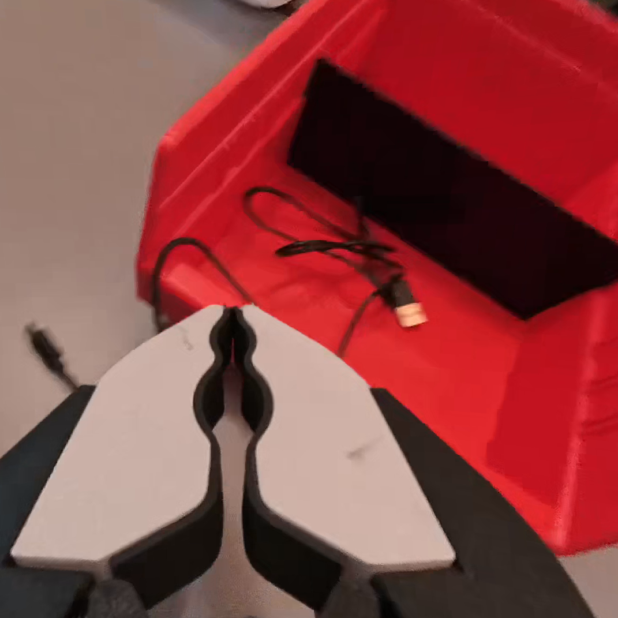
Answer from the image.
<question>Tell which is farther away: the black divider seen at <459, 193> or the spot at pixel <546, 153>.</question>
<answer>the spot at pixel <546, 153></answer>
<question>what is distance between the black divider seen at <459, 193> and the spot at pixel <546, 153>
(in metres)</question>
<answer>0.145 metres</answer>
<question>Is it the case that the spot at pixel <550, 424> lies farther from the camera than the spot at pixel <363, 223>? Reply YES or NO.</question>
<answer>NO</answer>
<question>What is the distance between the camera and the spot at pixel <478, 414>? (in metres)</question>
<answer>0.273 metres</answer>
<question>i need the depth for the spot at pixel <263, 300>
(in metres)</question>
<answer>0.256 metres</answer>
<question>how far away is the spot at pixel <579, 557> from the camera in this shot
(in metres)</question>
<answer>0.258 metres</answer>
